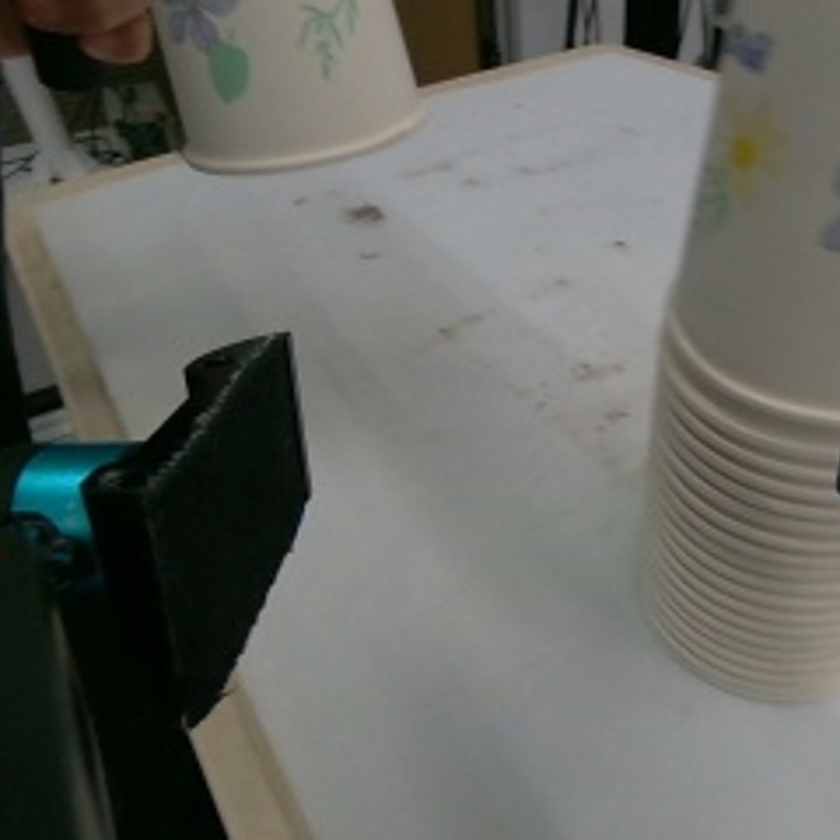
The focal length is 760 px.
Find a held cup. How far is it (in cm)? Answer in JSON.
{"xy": [281, 68], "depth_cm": 18.4}
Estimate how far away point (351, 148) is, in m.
0.198
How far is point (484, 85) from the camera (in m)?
0.646
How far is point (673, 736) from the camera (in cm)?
20.1
